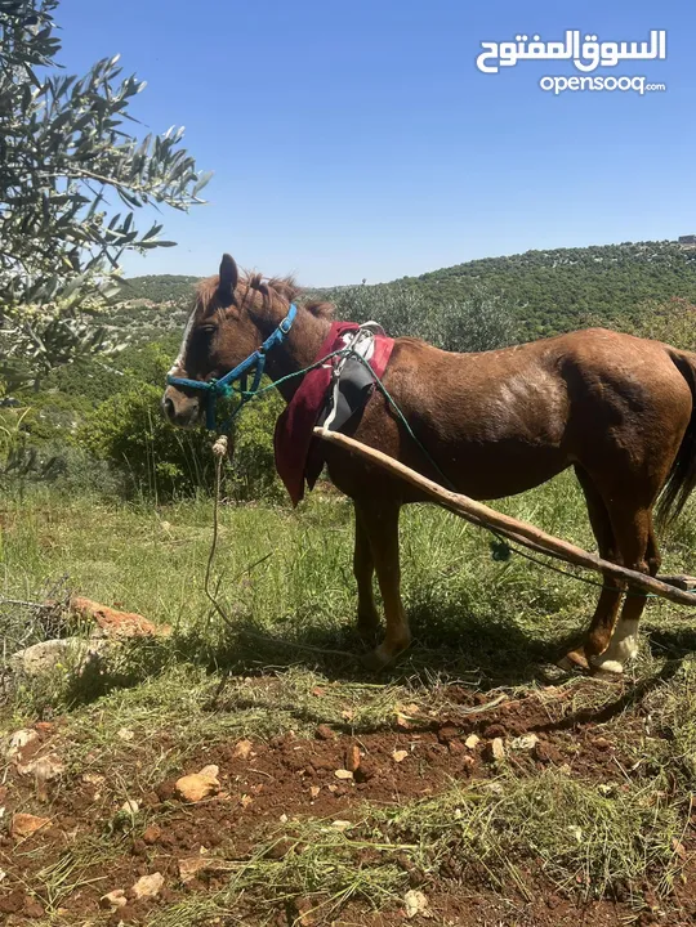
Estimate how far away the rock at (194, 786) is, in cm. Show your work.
Edges: (174, 791), (219, 771)
True size ≈ 19.9 cm
Size in pixels = √((219 − 174)² + (791 − 771)²) = 49 px
Focal length ≈ 590 px
Distance from the camera = focal length × true size / size in pixels = 590 × 19.9 / 49 = 239.6 cm
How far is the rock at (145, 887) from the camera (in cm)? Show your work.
Edges: (132, 886), (163, 886)
True size ≈ 10.5 cm
Size in pixels = 163 − 132 = 31 px
Distance from the camera = focal length × true size / size in pixels = 590 × 10.5 / 31 = 199.8 cm
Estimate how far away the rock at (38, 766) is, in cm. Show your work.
Edges: (20, 774), (60, 759)
True size ≈ 18.3 cm
Size in pixels = √((60 − 20)² + (774 − 759)²) = 43 px
Distance from the camera = focal length × true size / size in pixels = 590 × 18.3 / 43 = 251.1 cm
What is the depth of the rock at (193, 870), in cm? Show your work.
Edges: (177, 863), (210, 863)
True size ≈ 11.2 cm
Size in pixels = 210 − 177 = 33 px
Distance from the camera = focal length × true size / size in pixels = 590 × 11.2 / 33 = 200.2 cm
